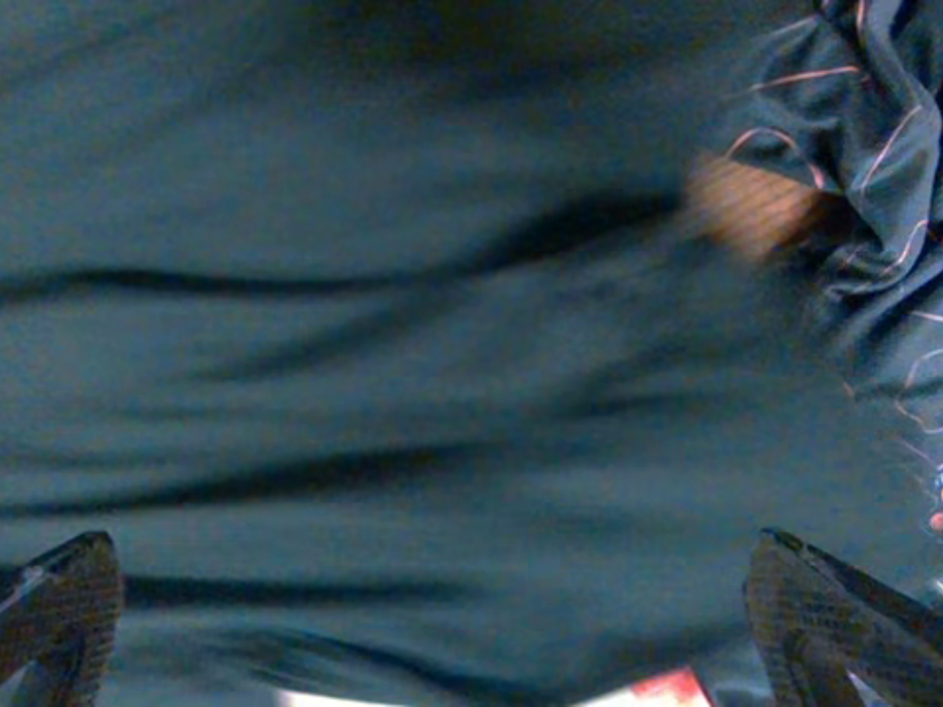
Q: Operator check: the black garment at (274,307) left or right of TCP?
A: left
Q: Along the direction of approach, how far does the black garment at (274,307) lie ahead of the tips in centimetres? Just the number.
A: 16.8
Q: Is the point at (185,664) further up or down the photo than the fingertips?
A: down
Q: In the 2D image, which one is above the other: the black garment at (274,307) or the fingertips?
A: the black garment at (274,307)
